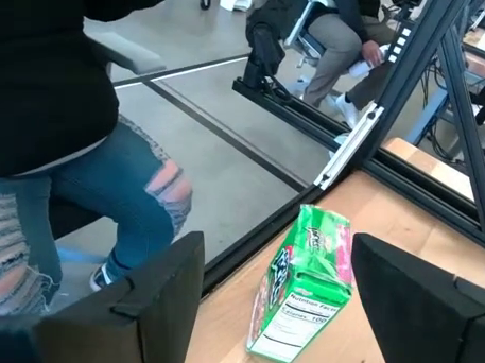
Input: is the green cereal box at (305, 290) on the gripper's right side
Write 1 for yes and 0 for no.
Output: 1
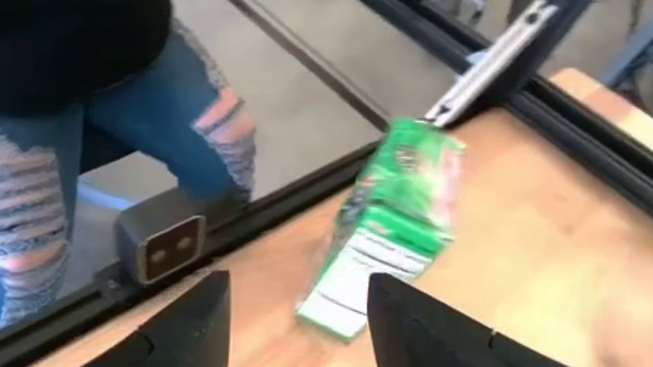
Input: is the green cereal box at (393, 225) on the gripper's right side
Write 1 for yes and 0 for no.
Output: 1
